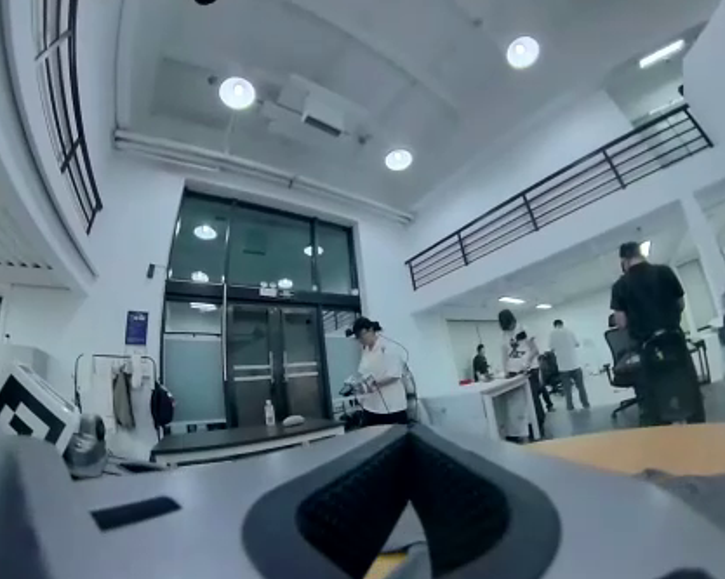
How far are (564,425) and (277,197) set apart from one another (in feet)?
19.685

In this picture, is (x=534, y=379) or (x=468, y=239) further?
(x=468, y=239)

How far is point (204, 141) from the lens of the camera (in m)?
4.287

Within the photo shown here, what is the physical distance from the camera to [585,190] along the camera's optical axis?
3004 millimetres

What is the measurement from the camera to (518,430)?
7.939ft

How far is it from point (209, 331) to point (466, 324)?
245.38 inches

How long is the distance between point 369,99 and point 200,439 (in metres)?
5.499

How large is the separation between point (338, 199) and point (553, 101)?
469.5 centimetres

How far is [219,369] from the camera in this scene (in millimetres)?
3776

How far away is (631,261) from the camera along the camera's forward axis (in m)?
1.125

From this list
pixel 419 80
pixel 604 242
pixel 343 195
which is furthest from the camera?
pixel 343 195

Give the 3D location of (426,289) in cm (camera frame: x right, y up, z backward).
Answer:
(140.7, 0.7, -562.4)

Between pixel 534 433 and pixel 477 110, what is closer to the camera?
pixel 534 433

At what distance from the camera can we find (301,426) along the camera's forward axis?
1724 millimetres

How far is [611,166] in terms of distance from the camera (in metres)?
2.631

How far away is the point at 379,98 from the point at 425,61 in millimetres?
1067

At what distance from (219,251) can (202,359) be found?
183.9 cm

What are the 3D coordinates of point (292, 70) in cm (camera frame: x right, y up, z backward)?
(-129.2, 364.1, -369.4)

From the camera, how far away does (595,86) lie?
2738 mm

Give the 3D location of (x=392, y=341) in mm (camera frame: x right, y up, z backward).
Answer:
(591, -1070, -5270)

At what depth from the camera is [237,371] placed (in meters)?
3.914

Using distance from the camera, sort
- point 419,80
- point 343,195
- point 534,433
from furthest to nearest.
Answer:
1. point 343,195
2. point 419,80
3. point 534,433

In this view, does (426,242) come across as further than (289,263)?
Yes
